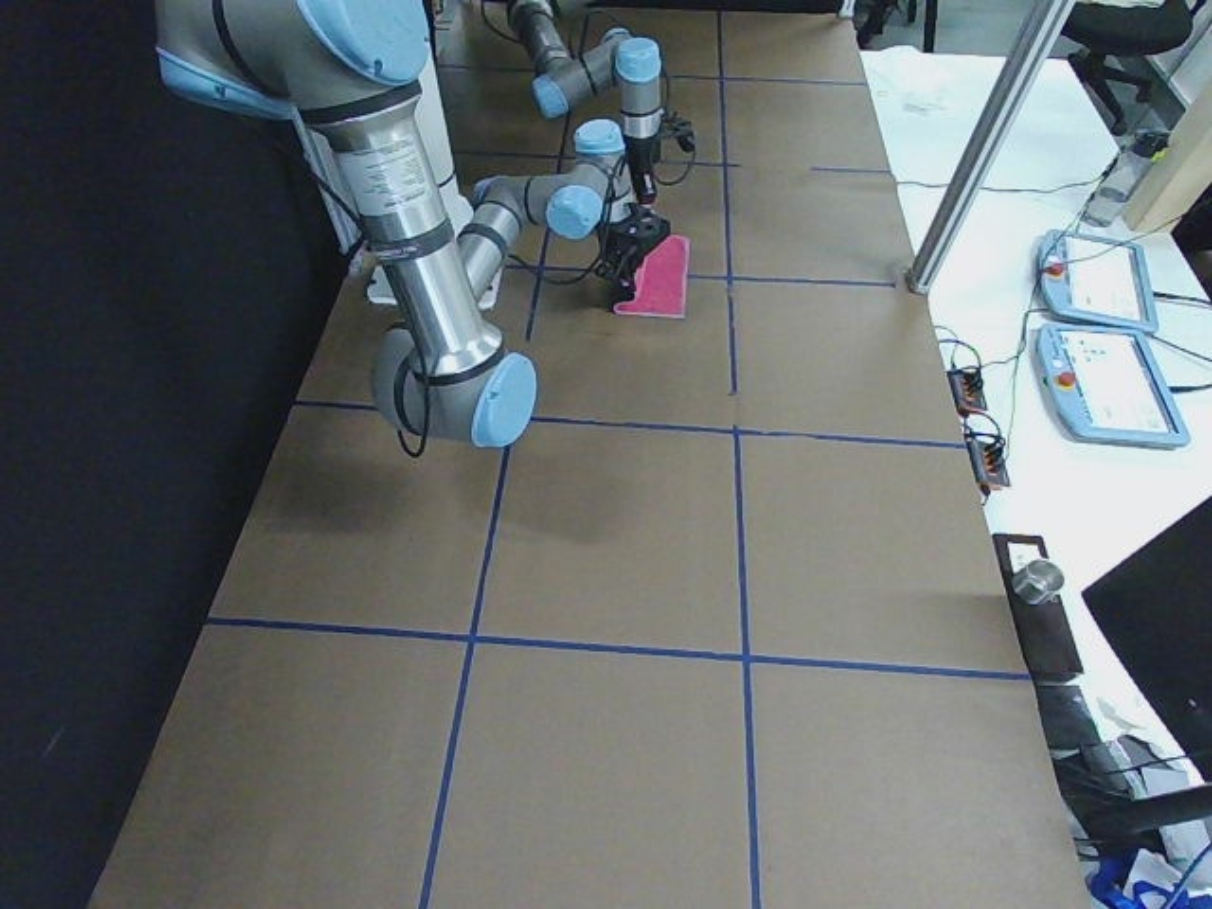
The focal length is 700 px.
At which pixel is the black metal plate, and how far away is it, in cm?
(1050, 646), 105.3 cm
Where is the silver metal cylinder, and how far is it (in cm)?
(1040, 580), 108.6 cm
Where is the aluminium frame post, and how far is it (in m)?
(995, 135), 1.145 m
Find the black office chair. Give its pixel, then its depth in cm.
(1099, 38), 306.7 cm
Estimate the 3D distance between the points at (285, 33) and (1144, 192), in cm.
191.9
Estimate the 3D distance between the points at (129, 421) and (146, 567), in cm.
22.8
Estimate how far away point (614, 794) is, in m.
0.903
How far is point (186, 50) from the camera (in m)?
0.631
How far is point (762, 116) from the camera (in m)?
1.818
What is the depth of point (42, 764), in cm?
86.1
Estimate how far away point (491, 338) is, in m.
0.822
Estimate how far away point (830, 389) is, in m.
1.292
